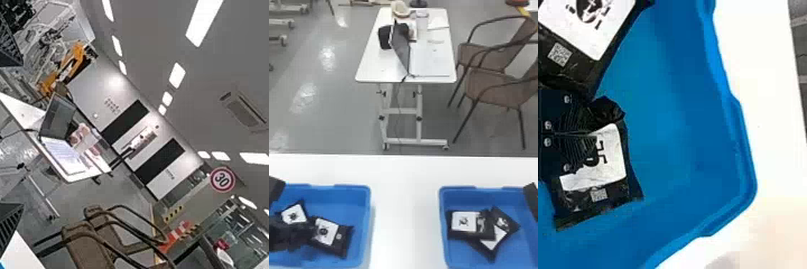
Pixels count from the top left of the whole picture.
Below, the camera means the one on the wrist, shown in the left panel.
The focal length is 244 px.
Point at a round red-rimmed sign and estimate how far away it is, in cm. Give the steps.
Location: (223, 179)
Endpoints: (209, 179), (236, 179)
Size in pixels = 236 - 209 = 27 px
Actual size ~ 48.6 cm
Depth = focal length * actual size / size in pixels = 244 * 48.6 / 27 = 439.2 cm
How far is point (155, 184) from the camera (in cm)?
919.7
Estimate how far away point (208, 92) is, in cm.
467.8
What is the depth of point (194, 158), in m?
9.212
